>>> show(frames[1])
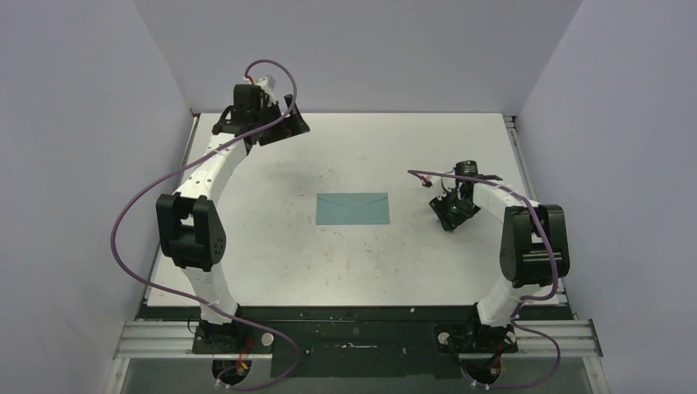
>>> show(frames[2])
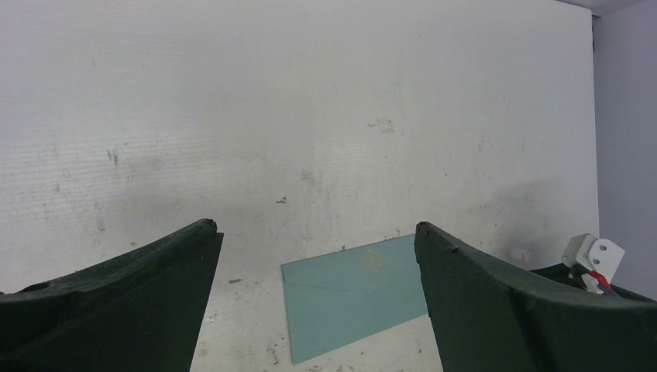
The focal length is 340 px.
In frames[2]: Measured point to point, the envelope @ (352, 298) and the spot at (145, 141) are 274 mm apart.
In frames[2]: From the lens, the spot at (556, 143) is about 585 mm away.
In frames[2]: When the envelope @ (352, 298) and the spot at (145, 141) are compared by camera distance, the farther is the envelope @ (352, 298).
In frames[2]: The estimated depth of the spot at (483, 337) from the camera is 82 mm.
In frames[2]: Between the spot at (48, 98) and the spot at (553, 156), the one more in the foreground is the spot at (48, 98).
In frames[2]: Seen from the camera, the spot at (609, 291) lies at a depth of 376 mm.
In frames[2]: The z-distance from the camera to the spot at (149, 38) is 291 mm.
